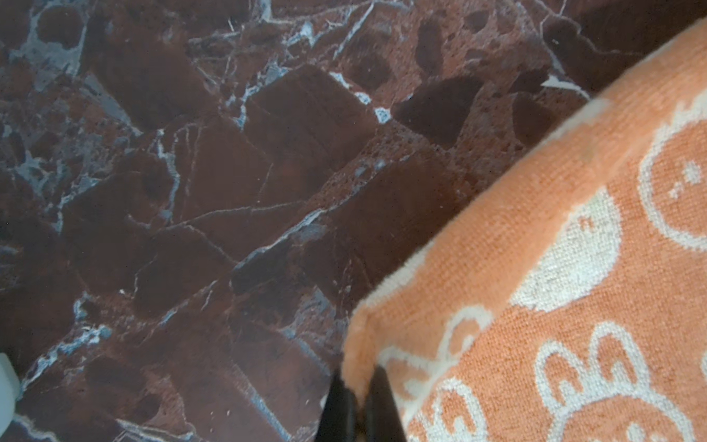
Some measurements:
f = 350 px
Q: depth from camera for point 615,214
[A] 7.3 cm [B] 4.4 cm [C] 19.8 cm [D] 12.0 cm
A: D
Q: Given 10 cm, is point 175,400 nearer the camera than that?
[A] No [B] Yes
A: A
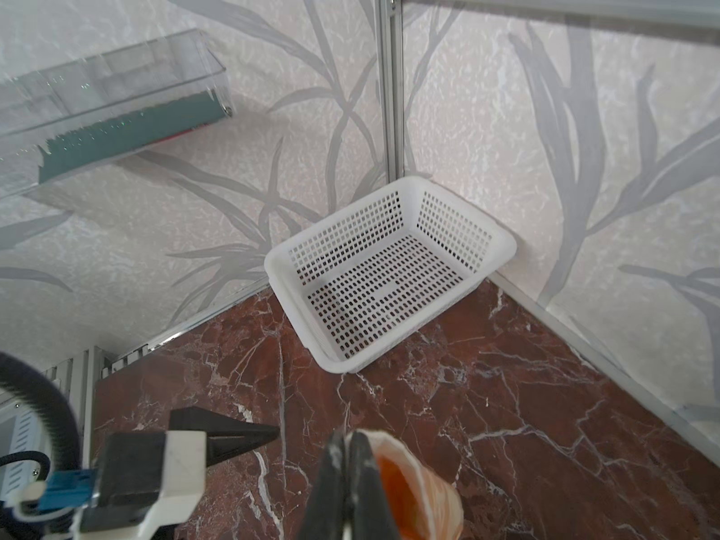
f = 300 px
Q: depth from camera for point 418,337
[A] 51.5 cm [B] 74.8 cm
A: A
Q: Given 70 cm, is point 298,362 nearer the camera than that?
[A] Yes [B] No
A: A
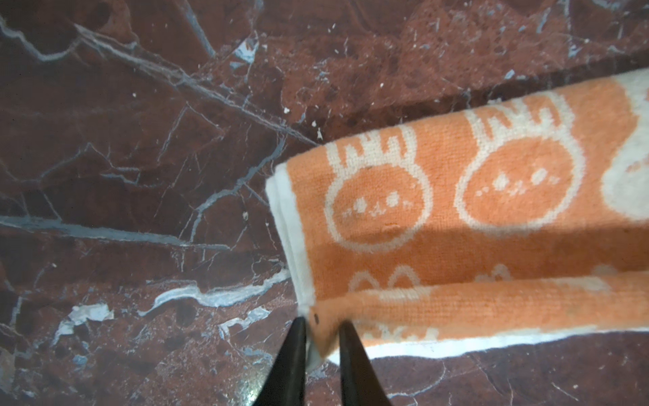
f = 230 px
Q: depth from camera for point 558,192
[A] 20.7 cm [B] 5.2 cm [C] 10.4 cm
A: C
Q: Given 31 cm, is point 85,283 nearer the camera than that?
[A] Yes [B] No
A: A
